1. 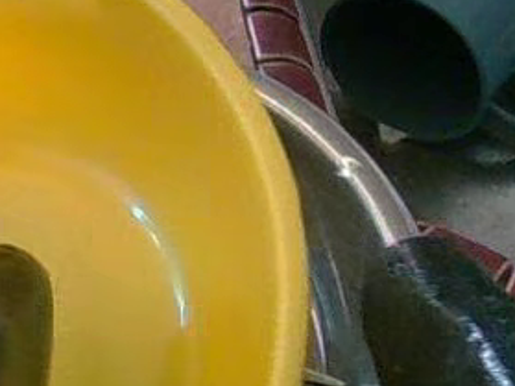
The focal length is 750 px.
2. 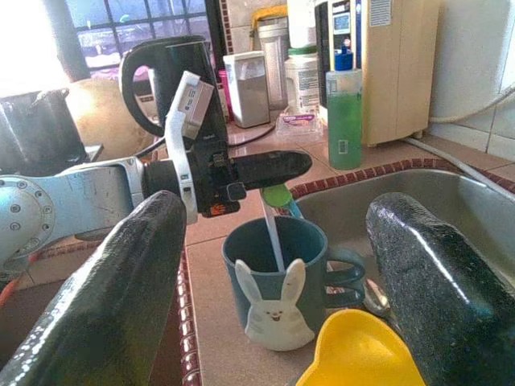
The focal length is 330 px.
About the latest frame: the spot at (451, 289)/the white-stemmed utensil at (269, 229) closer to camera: the spot at (451, 289)
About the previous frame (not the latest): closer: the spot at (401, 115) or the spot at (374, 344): the spot at (374, 344)
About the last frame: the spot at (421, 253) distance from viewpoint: 7.1 cm
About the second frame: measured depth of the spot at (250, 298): 24.1 cm
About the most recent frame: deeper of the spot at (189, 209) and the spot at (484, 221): the spot at (484, 221)
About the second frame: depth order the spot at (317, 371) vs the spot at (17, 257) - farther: the spot at (17, 257)
